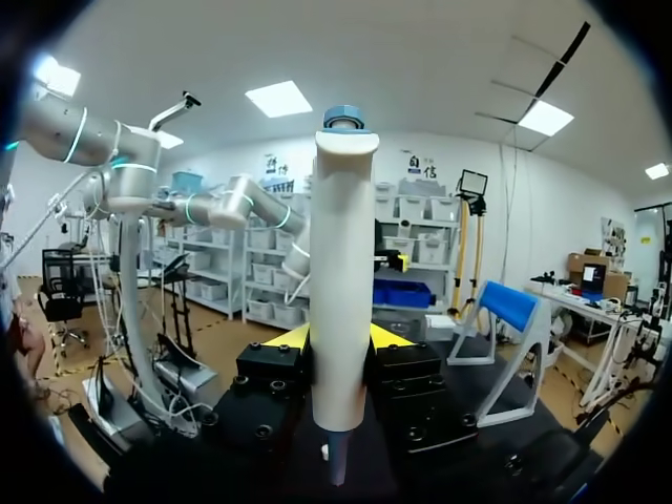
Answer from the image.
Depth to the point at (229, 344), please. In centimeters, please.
186.8 centimeters
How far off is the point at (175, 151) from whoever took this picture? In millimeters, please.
3213 millimeters
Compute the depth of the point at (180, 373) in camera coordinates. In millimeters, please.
800 millimeters
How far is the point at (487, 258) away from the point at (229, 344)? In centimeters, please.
308.6 centimeters
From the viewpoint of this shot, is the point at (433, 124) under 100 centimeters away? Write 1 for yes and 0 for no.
0
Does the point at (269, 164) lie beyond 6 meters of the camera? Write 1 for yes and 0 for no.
0
